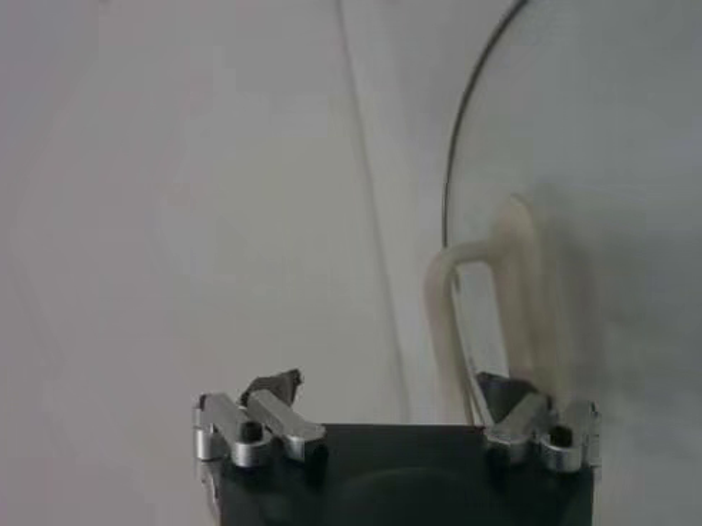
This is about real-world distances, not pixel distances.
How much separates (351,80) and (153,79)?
20.9 centimetres

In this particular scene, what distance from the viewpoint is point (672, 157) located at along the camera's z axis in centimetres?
15.2

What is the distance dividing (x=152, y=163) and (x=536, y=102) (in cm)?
41.6

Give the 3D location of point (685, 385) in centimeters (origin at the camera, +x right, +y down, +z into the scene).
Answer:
(12.2, 4.4, 16.3)

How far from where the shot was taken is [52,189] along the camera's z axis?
49.0cm

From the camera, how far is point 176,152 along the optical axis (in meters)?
0.509

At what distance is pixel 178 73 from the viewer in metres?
0.507

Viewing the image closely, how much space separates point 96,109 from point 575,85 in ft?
1.559

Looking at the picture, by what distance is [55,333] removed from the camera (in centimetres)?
49.4

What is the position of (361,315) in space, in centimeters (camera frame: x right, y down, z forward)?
(1.2, 6.0, 54.1)

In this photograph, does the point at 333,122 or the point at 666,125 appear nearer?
the point at 666,125

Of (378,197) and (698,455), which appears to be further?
(378,197)

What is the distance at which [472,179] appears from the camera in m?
0.290

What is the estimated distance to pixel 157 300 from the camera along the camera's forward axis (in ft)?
1.669

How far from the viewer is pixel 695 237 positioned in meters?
0.149

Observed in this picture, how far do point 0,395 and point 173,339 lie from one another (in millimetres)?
173

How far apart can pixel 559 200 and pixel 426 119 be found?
0.505 ft

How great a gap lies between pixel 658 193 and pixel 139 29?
52.1 centimetres

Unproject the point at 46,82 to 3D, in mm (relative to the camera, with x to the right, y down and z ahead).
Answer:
(-306, -182, 486)

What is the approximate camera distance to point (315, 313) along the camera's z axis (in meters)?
0.534

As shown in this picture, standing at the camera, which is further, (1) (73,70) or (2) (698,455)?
(1) (73,70)
